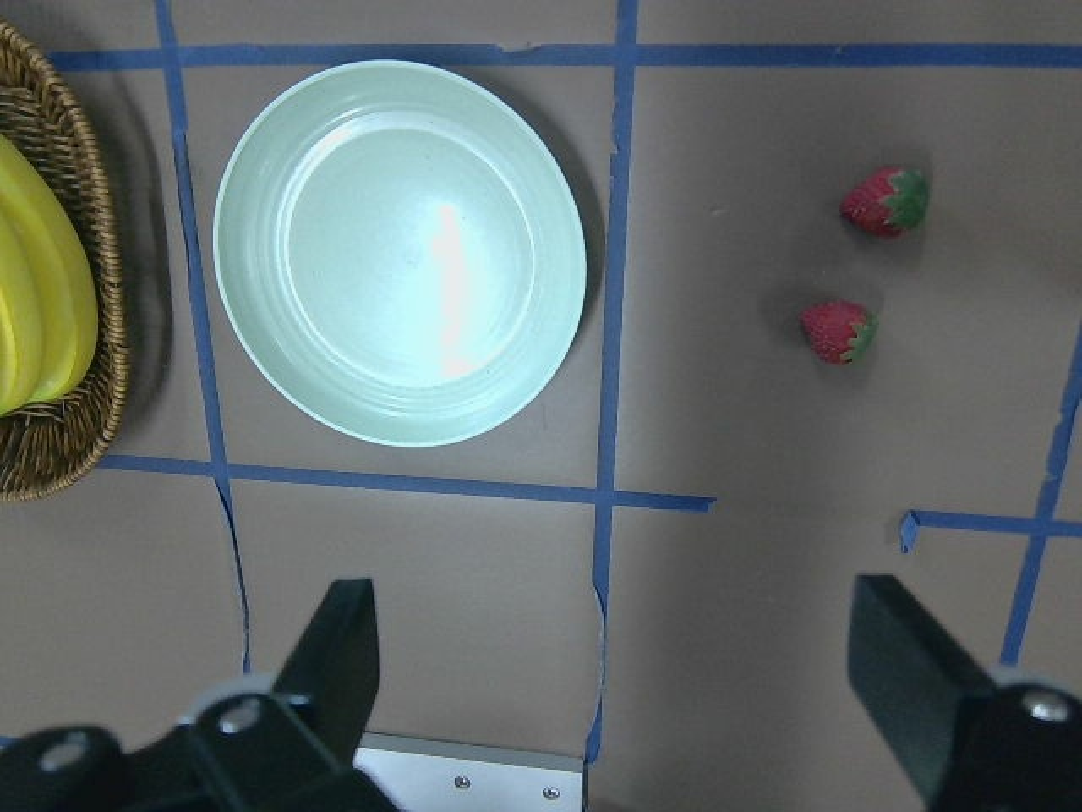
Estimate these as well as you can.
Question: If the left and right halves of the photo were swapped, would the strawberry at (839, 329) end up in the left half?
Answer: Yes

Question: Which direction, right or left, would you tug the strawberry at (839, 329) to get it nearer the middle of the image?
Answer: Left

